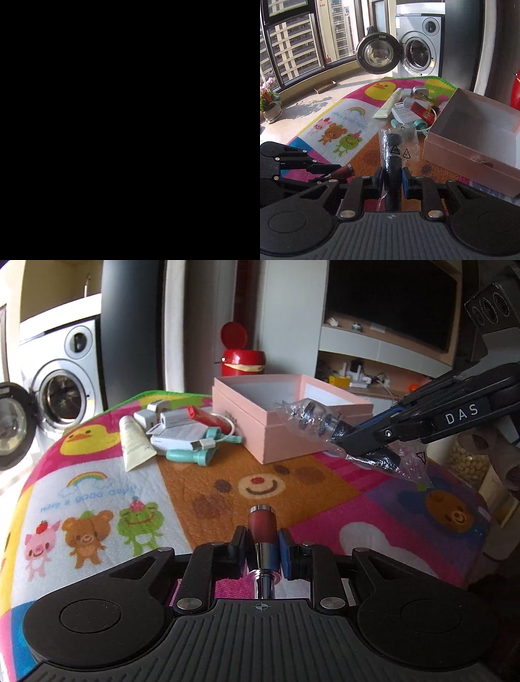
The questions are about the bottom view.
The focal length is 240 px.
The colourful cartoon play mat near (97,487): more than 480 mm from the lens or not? Nope
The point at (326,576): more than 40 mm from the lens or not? Yep
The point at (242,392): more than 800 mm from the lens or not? Nope
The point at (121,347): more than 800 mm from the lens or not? Yep
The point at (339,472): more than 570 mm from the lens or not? Nope
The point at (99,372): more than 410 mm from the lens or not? Yep
